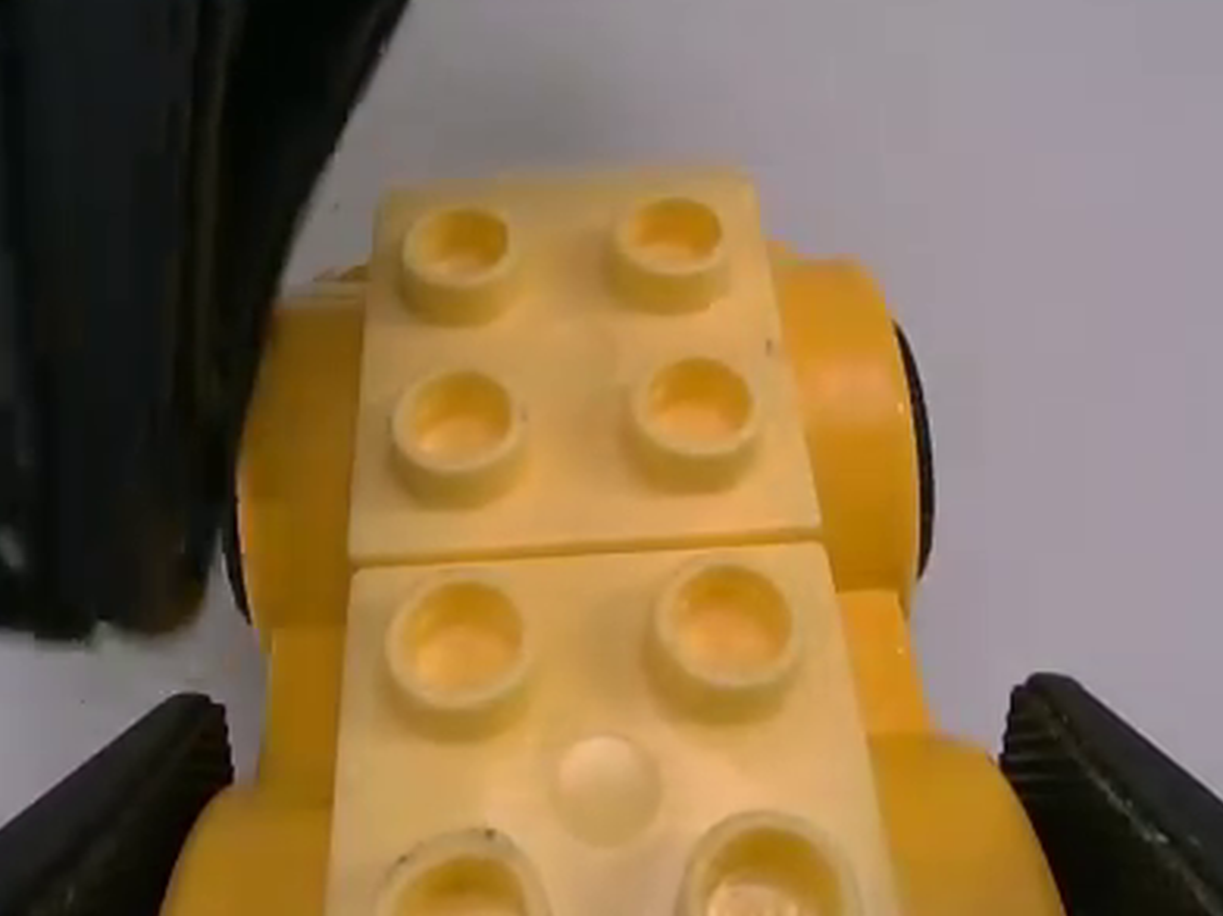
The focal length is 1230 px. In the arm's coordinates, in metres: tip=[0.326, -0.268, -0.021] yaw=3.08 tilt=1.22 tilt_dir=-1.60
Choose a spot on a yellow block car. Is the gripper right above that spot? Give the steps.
Yellow block car: pixel (586, 367)
Going straight down, the gripper lands at: (617, 758)
Gap right in the picture ≈ 0.001 m
Gap up in the picture ≈ 0.018 m
Picture right, in the arm's axes = (cos(yaw), sin(yaw)) = (cos(3.08), sin(3.08)) = (-0.998, 0.062)
Picture up, in the arm's axes = (-sin(yaw), cos(yaw)) = (-0.062, -0.998)
Move = gap right × picture right + gap up × picture up = 0.001 × (-0.998, 0.062) + 0.018 × (-0.062, -0.998) = (-0.002, -0.018) m
Goal = tip + move = (0.326, -0.268) + (-0.002, -0.018) = (0.324, -0.286) m
Length of the move = √((-0.002)² + (-0.018)²) = 0.018 m
Lined up (within 0.02 m)? 0.018 < 0.02, so yes
